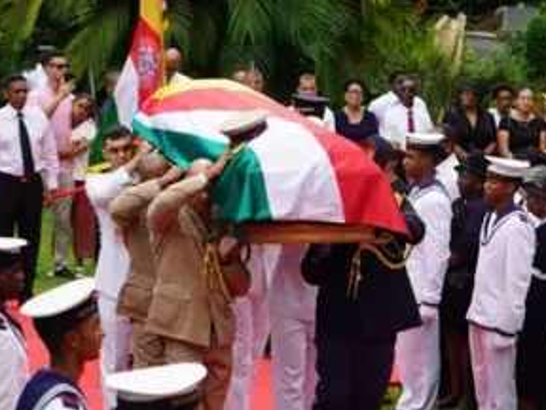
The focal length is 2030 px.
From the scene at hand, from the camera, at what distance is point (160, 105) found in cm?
1169

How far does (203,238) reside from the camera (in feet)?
36.2

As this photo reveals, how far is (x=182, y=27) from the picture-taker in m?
22.2

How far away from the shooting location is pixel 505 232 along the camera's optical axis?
12.1 m

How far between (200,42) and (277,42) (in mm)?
858

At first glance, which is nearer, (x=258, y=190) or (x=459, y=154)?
(x=258, y=190)

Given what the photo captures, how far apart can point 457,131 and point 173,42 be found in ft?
15.9

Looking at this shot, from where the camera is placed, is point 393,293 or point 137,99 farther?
point 137,99

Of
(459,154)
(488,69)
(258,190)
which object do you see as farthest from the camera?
(488,69)

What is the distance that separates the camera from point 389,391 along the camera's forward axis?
1506cm

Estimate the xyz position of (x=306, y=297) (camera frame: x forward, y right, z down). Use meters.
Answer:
(11.85, 0.19, 0.54)

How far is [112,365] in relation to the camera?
12.7m

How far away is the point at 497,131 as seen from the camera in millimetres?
18619

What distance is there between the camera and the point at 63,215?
1878cm

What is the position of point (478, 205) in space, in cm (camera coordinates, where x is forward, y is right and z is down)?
(1343, 136, 1)

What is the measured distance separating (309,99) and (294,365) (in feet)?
10.6

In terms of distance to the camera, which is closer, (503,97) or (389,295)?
(389,295)

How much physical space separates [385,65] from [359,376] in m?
14.2

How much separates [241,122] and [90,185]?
6.86ft

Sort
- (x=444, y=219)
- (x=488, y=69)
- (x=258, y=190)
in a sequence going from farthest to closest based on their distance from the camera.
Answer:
(x=488, y=69) → (x=444, y=219) → (x=258, y=190)

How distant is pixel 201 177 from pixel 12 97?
6611 mm

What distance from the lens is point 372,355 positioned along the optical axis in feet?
37.4

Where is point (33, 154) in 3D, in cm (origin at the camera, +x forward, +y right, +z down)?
(1708, -202, -42)
